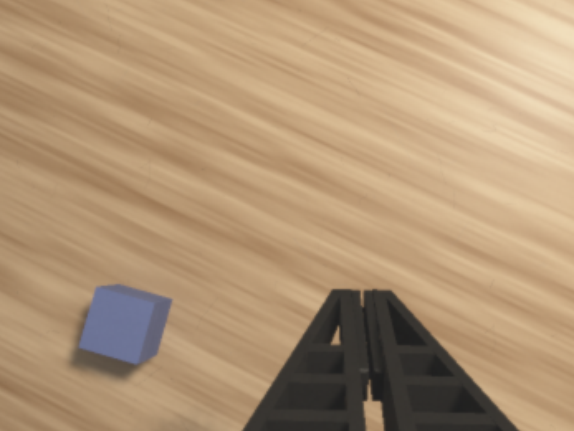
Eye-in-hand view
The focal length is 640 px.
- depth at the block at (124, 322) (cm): 27.8
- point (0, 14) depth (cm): 32.3
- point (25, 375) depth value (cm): 31.0
